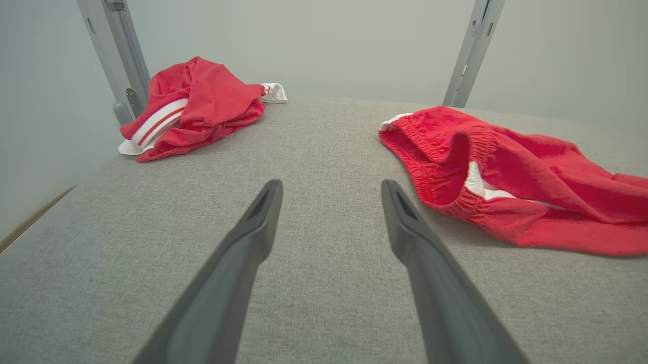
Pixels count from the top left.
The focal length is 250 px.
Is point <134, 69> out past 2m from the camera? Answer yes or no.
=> no
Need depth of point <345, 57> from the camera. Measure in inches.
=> 28.9in from the camera.
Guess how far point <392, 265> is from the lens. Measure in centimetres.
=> 19.8cm or so.
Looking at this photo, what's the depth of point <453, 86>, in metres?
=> I'd estimate 0.771m.
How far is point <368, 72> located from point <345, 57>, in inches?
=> It comes to 3.3in.
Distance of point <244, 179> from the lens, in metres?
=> The depth is 0.266m.
